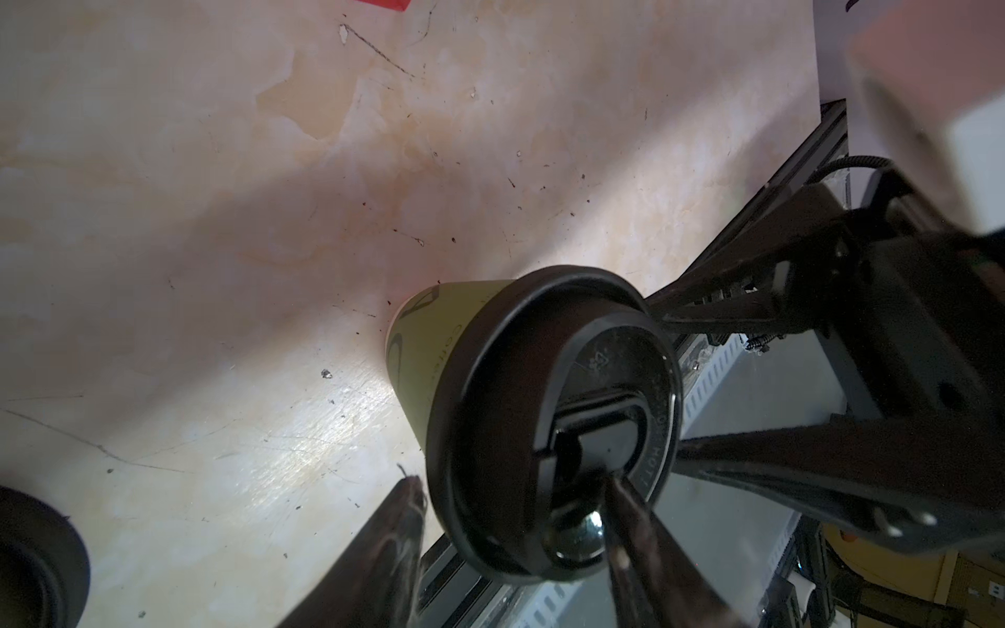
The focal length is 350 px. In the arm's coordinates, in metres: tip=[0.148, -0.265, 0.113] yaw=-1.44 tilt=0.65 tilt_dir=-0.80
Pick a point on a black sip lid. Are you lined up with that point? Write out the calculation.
Black sip lid: pixel (543, 407)
Where the gripper would land if lowered vertically: (504, 502)
Gap right in the picture ~ -0.001 m
Gap up in the picture ~ 0.030 m
Picture right, in the arm's axes = (cos(yaw), sin(yaw)) = (cos(-1.44), sin(-1.44)) = (0.130, -0.991)
Picture up, in the arm's axes = (-sin(yaw), cos(yaw)) = (0.991, 0.130)
Move = gap right * picture right + gap up * picture up = -0.001 * (0.130, -0.991) + 0.030 * (0.991, 0.130) = (0.030, 0.005) m
Goal = tip + move = (0.148, -0.265) + (0.030, 0.005) = (0.178, -0.260) m
Length of the move = sqrt(0.030**2 + 0.005**2) = 0.030 m
Lined up (within 0.02 m)? 0.030 >= 0.02, so no
